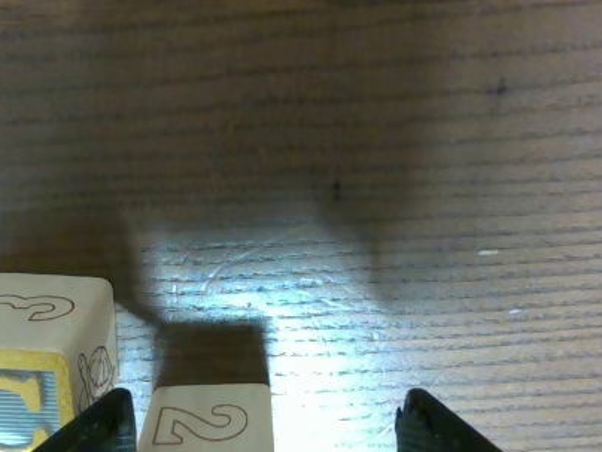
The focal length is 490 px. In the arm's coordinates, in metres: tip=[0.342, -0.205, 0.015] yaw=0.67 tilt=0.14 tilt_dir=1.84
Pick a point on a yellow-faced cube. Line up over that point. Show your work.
Yellow-faced cube: pixel (6, 364)
Going straight down, the gripper lands at: (253, 354)
Offset right in the image ≈ -0.043 m
Offset up in the image ≈ 0.016 m, after correcting for the viewing angle (in raw pixels, the point is below the landing spot)
Image right, in the arm's axes = (cos(yaw), sin(yaw)) = (cos(0.67), sin(0.67)) = (0.784, 0.621)
Image up, in the arm's axes = (-sin(yaw), cos(yaw)) = (-0.621, 0.784)
Move = offset right × image right + offset up × image up = -0.043 × (0.784, 0.621) + 0.016 × (-0.621, 0.784) = (-0.044, -0.014) m
New position = tip + move = (0.342, -0.205) + (-0.044, -0.014) = (0.298, -0.219) m
Distance to move = √((-0.044)² + (-0.014)²) = 0.046 m
Lined up before the move (within 0.02 m)? 0.046 ≥ 0.02, so no
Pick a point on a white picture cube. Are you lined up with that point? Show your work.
White picture cube: pixel (204, 449)
Going straight down, the gripper lands at: (253, 354)
Offset right in the image ≈ -0.011 m
Offset up in the image ≈ -0.009 m
Image right, in the arm's axes = (cos(yaw), sin(yaw)) = (cos(0.67), sin(0.67)) = (0.784, 0.621)
Image up, in the arm's axes = (-sin(yaw), cos(yaw)) = (-0.621, 0.784)
Move = offset right × image right + offset up × image up = -0.011 × (0.784, 0.621) + (-0.009) × (-0.621, 0.784) = (-0.003, -0.014) m
New position = tip + move = (0.342, -0.205) + (-0.003, -0.014) = (0.339, -0.219) m
Distance to move = √((-0.003)² + (-0.014)²) = 0.014 m
Lined up (within 0.02 m)? 0.014 < 0.02, so yes
